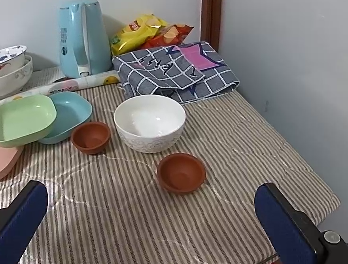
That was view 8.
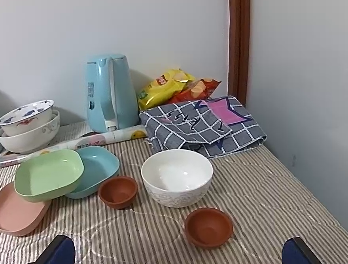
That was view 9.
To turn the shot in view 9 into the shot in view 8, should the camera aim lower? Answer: Yes
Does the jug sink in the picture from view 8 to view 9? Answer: Yes
